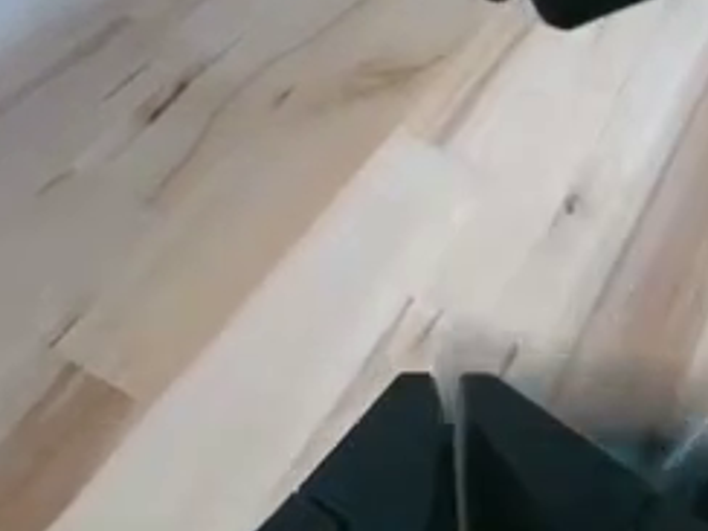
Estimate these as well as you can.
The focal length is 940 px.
How far is the surface at (x=613, y=233) located from the surface at (x=265, y=7), in meters?
Answer:
About 0.182 m
I'd like to know which is nearer the camera: the surface at (x=265, y=7) or the surface at (x=253, y=184).
Answer:
The surface at (x=253, y=184)
How far is the surface at (x=613, y=233) from where the picture was taken, in meters?
Answer:
About 0.330 m
Out of the surface at (x=300, y=56) and the surface at (x=375, y=274), which is closer in?
Answer:
The surface at (x=375, y=274)
Give me the range from the camera to the surface at (x=103, y=166). (in meters)
Answer:
About 0.335 m
